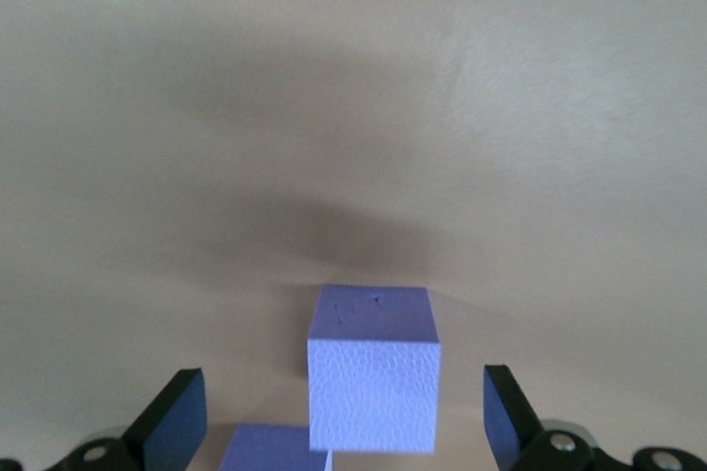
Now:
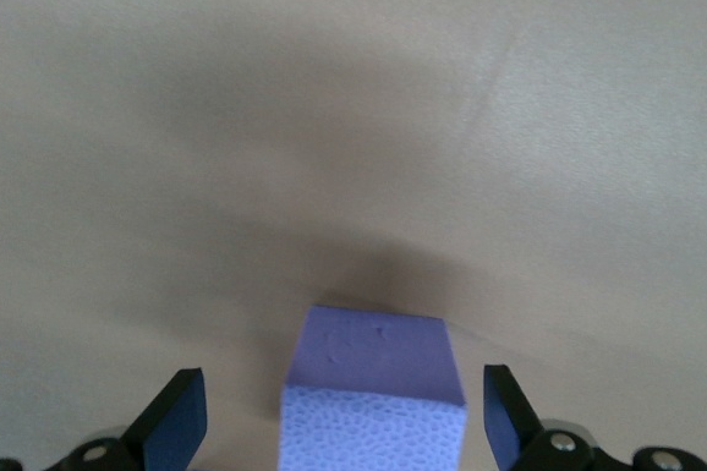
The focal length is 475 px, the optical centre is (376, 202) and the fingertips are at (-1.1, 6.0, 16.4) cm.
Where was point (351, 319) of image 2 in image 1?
[354, 293]
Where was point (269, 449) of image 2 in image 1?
[300, 402]
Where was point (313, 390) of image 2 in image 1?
[330, 342]
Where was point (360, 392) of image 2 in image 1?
[364, 341]
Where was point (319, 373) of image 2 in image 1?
[333, 332]
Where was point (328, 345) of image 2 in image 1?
[337, 312]
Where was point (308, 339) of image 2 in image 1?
[322, 309]
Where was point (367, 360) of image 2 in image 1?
[368, 321]
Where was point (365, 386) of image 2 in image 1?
[368, 338]
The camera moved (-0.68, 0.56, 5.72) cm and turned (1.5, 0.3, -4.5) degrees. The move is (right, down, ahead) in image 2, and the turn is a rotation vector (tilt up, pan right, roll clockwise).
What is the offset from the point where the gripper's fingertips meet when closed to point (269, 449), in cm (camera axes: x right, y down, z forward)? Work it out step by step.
Same point in image 1: (300, 402)
Lens distortion: small
Corrected for the turn = (300, 402) rotated by (-1.5, -0.3, 4.5) degrees = (280, 410)
Disparity in y = 410 - 449 = -39 px
Pixels from centre = 410 - 202 = 208 px
Depth = (focal length × move down - pixels from centre × move ahead) / disparity = (475 × 0.56 - 208 × 5.72) / (-39) = (266 - 1189.76) / (-39) = -923.76 / (-39) = 23.7 cm
Right of the camera ≈ -5.4 cm
Down from the camera ≈ 12.5 cm
Offset = (right, down, depth) - fingertips = (-5.4, 12.5, 23.7) - (-1.1, 6.0, 16.4) = (-4.3, 6.5, 7.3) cm
Would closing now pinch that exact spot? no
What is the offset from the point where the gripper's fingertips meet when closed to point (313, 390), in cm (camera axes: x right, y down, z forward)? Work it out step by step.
Same point in image 1: (330, 342)
Lens distortion: small
Corrected for the turn = (330, 342) rotated by (-1.5, -0.3, 4.5) degrees = (316, 352)
Disparity in y = 352 - 390 = -38 px
Pixels from centre = 352 - 202 = 150 px
Depth = (focal length × move down - pixels from centre × move ahead) / disparity = (475 × 0.56 - 150 × 5.72) / (-38) = (266 - 858) / (-38) = -592 / (-38) = 15.6 cm
Right of the camera = (x - centre x) × depth / focal length = (313 - 376) × 15.6 / 475 = -2.1 cm
Down from the camera = (y - centre y) × depth / focal length = (390 - 202) × 15.6 / 475 = 6.2 cm
Offset = (right, down, depth) - fingertips = (-2.1, 6.2, 15.6) - (-1.1, 6.0, 16.4) = (-1.0, 0.2, -0.8) cm
Would closing now pinch that exact spot? yes
